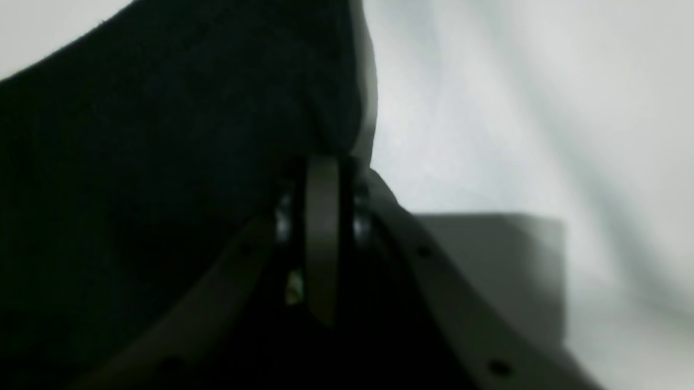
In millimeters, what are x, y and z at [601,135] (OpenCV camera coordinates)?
(70, -16, 114)

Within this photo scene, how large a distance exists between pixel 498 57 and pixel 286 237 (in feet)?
0.265

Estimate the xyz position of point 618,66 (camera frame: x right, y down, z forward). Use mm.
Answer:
(73, -34, 113)

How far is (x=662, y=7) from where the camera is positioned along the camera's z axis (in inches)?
4.37

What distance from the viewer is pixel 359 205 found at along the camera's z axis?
0.097 m

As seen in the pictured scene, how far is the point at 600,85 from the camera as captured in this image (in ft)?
0.374

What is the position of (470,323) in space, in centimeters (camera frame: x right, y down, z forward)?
(2.0, 2.1, 6.5)

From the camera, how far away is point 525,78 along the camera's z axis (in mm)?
118

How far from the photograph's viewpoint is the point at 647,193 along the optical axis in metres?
0.112

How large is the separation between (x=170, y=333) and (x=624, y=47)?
130 millimetres

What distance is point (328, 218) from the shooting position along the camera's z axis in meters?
0.095

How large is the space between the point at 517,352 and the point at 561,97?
0.275ft

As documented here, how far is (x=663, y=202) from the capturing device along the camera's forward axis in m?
0.111

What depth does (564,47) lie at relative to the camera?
0.116 meters

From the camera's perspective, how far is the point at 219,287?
74 mm
